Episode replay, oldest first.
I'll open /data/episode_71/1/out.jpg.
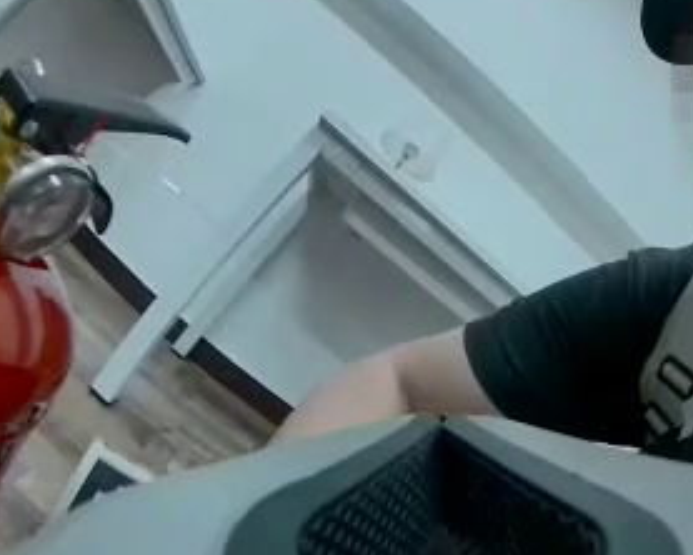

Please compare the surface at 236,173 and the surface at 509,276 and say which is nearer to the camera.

The surface at 509,276.

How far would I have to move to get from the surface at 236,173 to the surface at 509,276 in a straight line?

Somewhere around 3.2 feet.

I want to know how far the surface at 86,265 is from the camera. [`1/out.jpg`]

About 3.9 feet.

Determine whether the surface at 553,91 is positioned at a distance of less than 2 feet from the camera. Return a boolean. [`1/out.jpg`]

false

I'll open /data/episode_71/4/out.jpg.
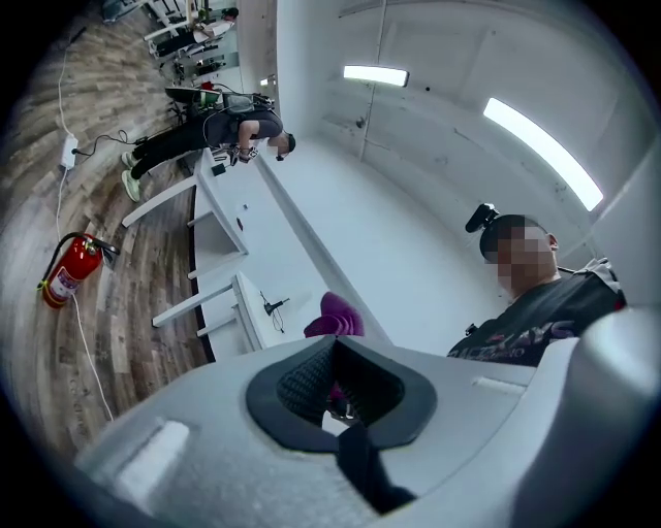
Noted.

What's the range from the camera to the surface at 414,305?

It's 4.2 feet away.

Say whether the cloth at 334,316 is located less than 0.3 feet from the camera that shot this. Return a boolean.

false

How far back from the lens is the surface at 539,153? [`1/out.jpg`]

4.4 feet or so.

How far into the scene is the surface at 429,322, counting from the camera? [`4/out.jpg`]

It's 3.9 feet away.

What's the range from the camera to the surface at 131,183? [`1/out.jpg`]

Its depth is about 4.1 feet.

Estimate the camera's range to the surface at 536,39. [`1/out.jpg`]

4.2 feet or so.

